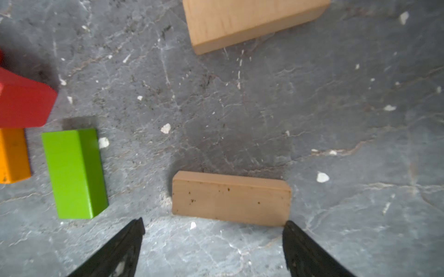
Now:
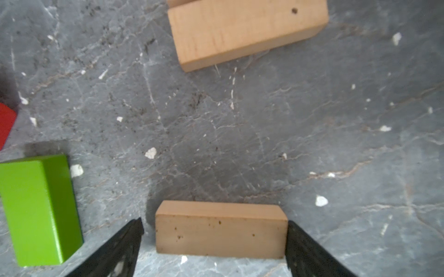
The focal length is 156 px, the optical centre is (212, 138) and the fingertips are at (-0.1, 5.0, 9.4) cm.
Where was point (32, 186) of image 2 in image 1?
[70, 155]
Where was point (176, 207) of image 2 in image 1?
[189, 175]
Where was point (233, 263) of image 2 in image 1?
[238, 231]
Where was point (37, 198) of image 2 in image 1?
[73, 166]
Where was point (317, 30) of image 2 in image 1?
[321, 11]
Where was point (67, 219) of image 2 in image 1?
[96, 183]
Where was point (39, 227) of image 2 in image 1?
[75, 187]
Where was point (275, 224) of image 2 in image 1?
[279, 194]
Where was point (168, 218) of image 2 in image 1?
[183, 183]
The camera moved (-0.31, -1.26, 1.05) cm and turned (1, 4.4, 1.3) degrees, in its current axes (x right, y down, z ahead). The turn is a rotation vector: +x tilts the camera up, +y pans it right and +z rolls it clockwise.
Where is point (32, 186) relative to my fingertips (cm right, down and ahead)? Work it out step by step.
Same point in image 1: (70, 155)
Lens distortion: small
With the camera's turn undone = (70, 155) rotated by (-1, -4.4, -1.3) degrees = (47, 163)
Shift in y = 163 − 186 = -23 px
Pixels from centre = 163 − 138 = 25 px
Depth = (focal length × move down − pixels from centre × move ahead) / shift = (156 × (-1.26) − 25 × 1.05) / (-23) = (-196.56 − 26.25) / (-23) = -222.81 / (-23) = 9.7 cm
Right of the camera ≈ -11.2 cm
Down from the camera ≈ 2.8 cm
Offset = (right, down, depth) − fingertips = (-11.2, 2.8, 9.7) − (-0.1, 5.0, 9.4) = (-11.1, -2.2, 0.3) cm
Between the fingers? no
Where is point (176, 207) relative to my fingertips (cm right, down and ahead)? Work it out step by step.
Same point in image 1: (189, 175)
Lens distortion: small
With the camera's turn undone = (189, 175) rotated by (-1, -4.4, -1.3) degrees = (177, 179)
Shift in y = 179 − 207 = -28 px
Pixels from centre = 179 − 138 = 41 px
Depth = (focal length × move down − pixels from centre × move ahead) / shift = (156 × (-1.26) − 41 × 1.05) / (-28) = (-196.56 − 43.05) / (-28) = -239.61 / (-28) = 8.6 cm
Right of the camera ≈ -2.0 cm
Down from the camera ≈ 3.6 cm
Offset = (right, down, depth) − fingertips = (-2.0, 3.6, 8.6) − (-0.1, 5.0, 9.4) = (-1.9, -1.4, -0.8) cm
Between the fingers? maybe
